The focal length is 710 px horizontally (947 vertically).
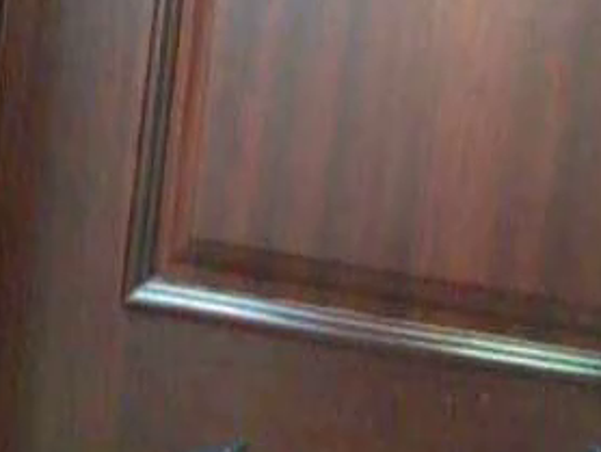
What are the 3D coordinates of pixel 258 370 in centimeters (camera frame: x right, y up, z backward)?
(-3.0, -8.0, -52.4)

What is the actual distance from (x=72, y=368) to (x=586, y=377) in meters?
0.376

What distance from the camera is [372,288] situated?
520 millimetres

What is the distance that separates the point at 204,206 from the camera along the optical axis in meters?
0.535

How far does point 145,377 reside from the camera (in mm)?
532

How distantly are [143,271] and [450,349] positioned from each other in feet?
0.754

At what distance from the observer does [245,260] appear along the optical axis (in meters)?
0.530

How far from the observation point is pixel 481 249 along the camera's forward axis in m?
0.513

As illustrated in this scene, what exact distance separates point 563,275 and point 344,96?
191mm

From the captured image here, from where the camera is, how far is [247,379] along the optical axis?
524 millimetres

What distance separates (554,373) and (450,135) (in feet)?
0.498

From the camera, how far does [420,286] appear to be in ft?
1.693

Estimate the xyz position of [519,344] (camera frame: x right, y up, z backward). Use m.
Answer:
(0.162, -0.066, -0.506)

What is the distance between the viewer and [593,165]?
507 mm

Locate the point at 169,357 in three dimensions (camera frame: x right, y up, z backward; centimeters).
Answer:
(-9.4, -7.3, -53.1)

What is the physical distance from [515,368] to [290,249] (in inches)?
6.99

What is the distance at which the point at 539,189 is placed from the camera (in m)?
0.510

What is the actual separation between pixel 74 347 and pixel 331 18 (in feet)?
0.861
